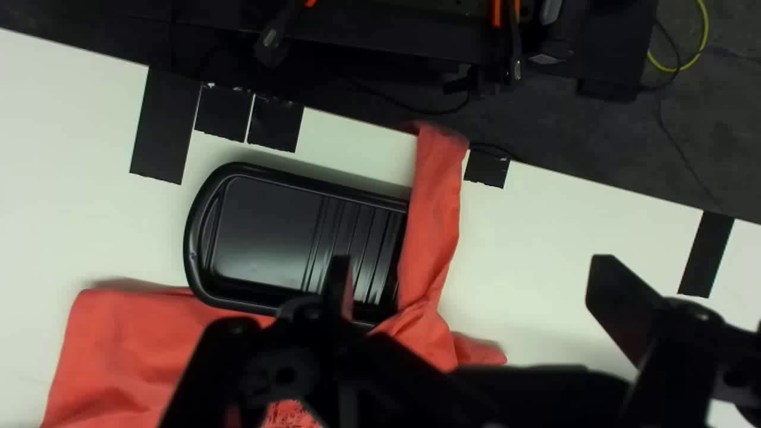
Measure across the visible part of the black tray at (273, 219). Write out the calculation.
Real span ~ 22.8 cm
Edges: (186, 228), (397, 261)
Span in the image = sqrt((397 - 186)**2 + (261 - 228)**2) = 214 px
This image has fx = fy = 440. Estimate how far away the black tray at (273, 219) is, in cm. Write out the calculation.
Depth = focal length * real span / span in the image = 440 * 22.8 / 214 = 46.9 cm
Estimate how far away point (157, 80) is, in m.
0.43
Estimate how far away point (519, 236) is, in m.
0.52
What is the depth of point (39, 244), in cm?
44.6
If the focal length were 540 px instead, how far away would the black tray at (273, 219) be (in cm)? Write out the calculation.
Depth = focal length * real span / span in the image = 540 * 22.8 / 214 = 57.5 cm
